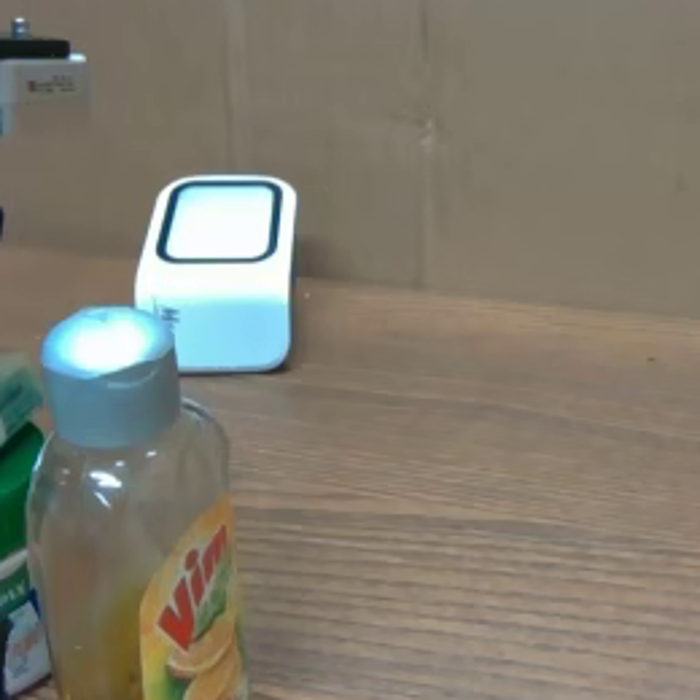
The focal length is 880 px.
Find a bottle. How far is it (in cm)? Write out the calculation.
Position in the image: (130, 515)
Edges: (34, 576), (234, 552)
Span in the image = √((234 - 34)² + (576 - 552)²) = 201 px
Physical span ≈ 5.0 cm
Depth = focal length · physical span / span in the image = 880 · 5.0 / 201 = 21.9 cm
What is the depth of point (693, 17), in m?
0.542
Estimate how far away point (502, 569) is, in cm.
37.8
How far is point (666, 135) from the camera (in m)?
0.574
